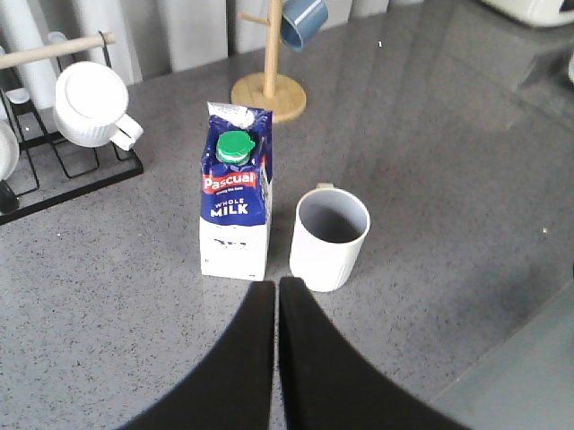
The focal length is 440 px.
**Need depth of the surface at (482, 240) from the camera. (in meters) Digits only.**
0.578

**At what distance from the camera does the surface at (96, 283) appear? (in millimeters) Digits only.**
515

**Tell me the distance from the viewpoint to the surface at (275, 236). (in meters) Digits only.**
0.579

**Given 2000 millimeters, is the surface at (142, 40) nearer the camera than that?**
Yep.

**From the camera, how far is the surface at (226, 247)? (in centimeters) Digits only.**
48.3

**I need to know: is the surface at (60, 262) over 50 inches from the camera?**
Nope.

